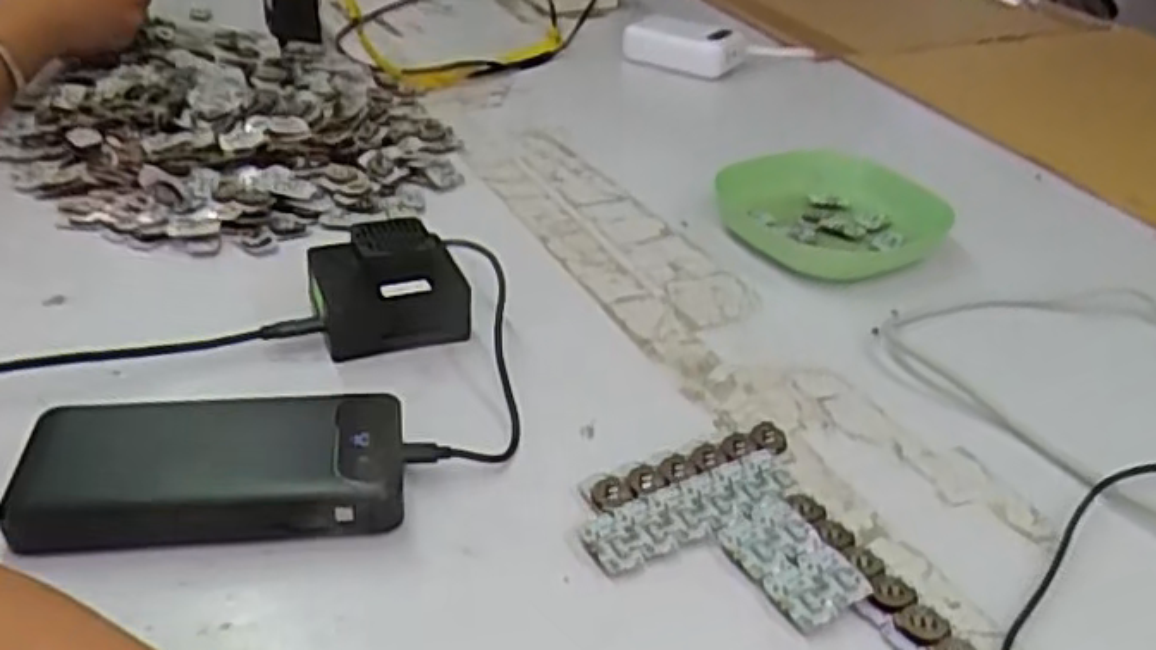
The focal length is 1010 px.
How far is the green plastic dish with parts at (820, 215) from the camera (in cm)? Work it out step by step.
Edge pixels: (713, 184), (946, 235)
True size ≈ 15.8 cm
Size in the image = sqrt((946 - 713)^2 + (235 - 184)^2) = 239 px
Distance from the camera = focal length * true size / size in the image = 1010 * 15.8 / 239 = 66.8 cm
